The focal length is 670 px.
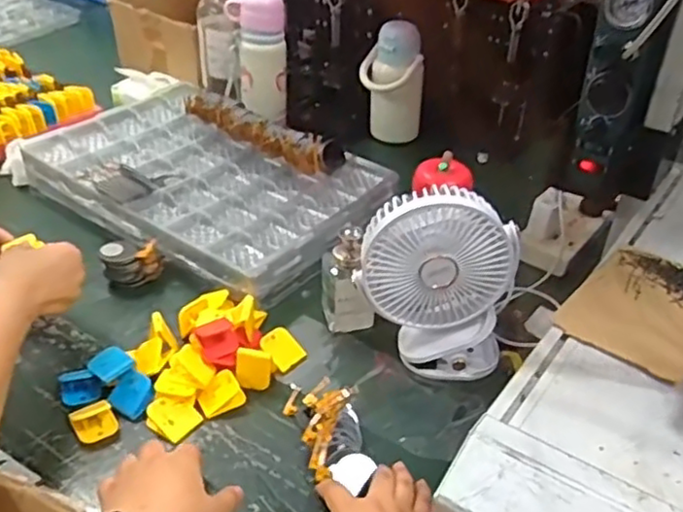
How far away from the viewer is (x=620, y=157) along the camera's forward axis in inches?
27.16

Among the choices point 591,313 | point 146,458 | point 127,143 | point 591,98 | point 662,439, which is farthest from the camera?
point 127,143

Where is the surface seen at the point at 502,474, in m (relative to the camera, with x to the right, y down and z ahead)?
(0.109, 0.148, 0.431)

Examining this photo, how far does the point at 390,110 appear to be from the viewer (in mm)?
1132

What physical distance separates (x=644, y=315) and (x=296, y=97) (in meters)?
0.87

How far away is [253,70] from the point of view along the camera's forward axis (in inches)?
43.65

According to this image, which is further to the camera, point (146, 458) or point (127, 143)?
point (127, 143)

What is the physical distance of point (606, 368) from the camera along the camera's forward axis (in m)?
0.50

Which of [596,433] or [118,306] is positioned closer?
[596,433]

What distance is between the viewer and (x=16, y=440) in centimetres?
63.1

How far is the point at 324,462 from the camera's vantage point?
22.86 inches

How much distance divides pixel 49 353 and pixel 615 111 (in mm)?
638

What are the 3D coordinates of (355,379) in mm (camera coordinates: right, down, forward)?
(16, 141, 749)

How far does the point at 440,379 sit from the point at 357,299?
12.4 centimetres

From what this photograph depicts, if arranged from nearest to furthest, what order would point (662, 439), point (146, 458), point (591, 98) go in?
1. point (662, 439)
2. point (146, 458)
3. point (591, 98)

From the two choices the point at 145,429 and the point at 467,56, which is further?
the point at 467,56

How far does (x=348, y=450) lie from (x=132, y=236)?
0.45 m

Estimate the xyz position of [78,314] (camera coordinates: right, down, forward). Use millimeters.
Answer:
(-305, 71, 804)

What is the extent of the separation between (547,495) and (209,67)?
926 millimetres

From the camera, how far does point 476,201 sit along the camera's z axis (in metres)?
0.63

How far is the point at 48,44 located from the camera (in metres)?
1.53

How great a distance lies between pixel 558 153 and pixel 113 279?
0.54 meters

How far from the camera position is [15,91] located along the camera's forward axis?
1.12 m
